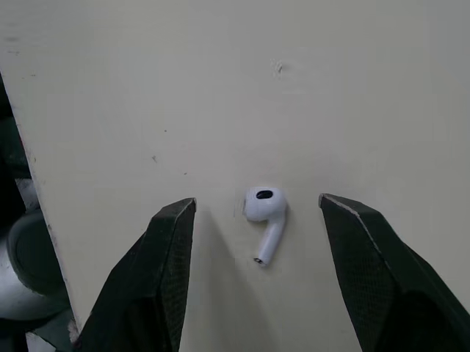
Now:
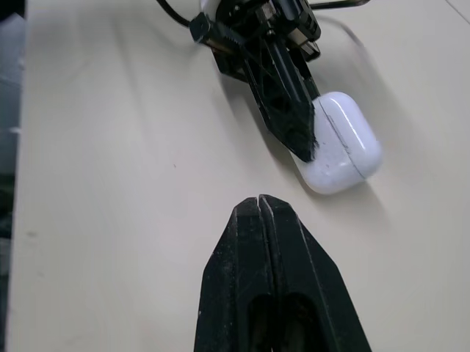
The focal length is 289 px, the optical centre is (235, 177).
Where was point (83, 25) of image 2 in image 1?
out of view
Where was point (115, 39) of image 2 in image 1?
out of view
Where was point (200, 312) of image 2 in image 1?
on the gripper
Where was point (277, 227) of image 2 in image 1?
on the gripper
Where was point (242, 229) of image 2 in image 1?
on the gripper
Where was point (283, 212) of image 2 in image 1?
on the gripper
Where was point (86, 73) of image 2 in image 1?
out of view
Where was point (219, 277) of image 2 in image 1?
on the gripper
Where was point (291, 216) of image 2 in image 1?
on the gripper
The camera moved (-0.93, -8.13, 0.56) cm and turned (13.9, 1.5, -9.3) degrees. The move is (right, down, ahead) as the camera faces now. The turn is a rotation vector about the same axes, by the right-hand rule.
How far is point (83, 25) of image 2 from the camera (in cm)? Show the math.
Match in image 1: out of view, so can't triangulate
Depth by eye ~ 23.9 cm
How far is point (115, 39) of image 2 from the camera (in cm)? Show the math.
Match in image 1: out of view, so can't triangulate
Depth by eye ~ 23.3 cm
